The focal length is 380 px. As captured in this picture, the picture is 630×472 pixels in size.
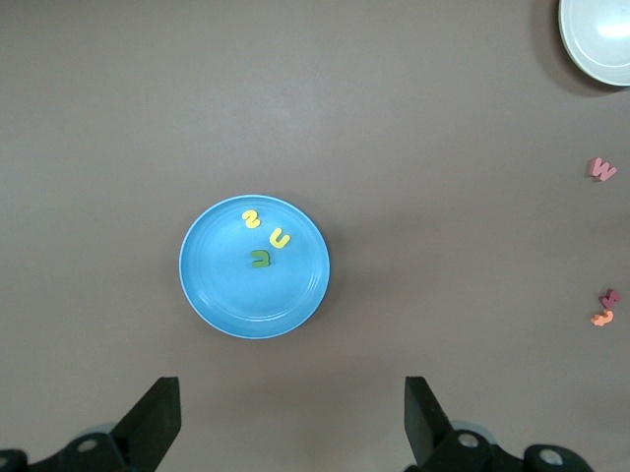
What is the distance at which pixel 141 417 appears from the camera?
0.387ft

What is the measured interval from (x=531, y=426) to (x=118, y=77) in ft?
2.58

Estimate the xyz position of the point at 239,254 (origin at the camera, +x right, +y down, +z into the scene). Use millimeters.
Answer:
(-106, 19, 519)

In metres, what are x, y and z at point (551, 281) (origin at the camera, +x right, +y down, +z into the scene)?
(0.346, 0.061, 0.561)

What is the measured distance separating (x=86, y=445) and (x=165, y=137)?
1.484 feet

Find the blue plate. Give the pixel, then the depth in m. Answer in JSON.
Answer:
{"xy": [221, 285], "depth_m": 0.524}

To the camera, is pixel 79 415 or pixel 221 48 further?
pixel 79 415

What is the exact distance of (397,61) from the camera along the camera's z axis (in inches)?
19.24

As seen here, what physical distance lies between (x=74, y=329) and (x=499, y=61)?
685 mm

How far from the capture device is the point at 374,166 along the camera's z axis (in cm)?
51.3

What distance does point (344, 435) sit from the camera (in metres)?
0.59

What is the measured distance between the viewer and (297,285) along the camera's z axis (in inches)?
20.83

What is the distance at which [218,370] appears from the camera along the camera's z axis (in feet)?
1.82

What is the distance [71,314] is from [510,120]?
2.165ft

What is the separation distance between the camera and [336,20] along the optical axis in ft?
1.56

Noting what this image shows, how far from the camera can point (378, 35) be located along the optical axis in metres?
0.48

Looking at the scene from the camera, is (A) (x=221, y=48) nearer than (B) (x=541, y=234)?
Yes
